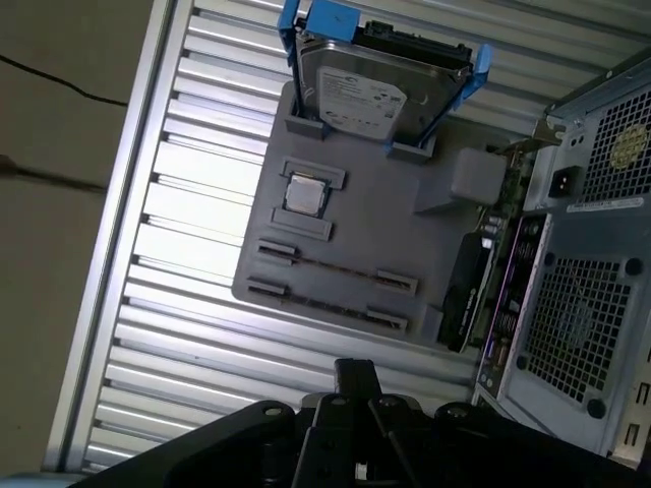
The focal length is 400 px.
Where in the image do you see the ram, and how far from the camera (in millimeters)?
[336,272], 367 millimeters

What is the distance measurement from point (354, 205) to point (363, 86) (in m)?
0.126

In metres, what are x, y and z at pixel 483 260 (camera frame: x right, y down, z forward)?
(0.116, 0.009, 0.296)

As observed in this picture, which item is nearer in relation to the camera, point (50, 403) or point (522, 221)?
point (522, 221)

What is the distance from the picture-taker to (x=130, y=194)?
1.225 feet

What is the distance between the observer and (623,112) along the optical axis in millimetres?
286

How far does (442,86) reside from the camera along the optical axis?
0.234 meters

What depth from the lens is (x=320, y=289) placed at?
36.7 centimetres

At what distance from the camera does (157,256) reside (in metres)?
0.373

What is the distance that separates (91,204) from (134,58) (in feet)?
1.476

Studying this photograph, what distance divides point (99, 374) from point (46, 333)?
1037 millimetres

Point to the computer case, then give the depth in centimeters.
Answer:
(590, 306), 25.1 centimeters

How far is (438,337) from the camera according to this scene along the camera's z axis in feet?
1.086

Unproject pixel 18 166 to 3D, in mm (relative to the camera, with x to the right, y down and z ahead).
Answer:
(-893, -239, 1155)

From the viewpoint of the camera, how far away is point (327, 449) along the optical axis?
86 mm

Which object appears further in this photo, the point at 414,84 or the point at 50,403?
the point at 50,403

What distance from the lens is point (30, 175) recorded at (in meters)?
1.160

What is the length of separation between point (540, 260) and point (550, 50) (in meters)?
0.208
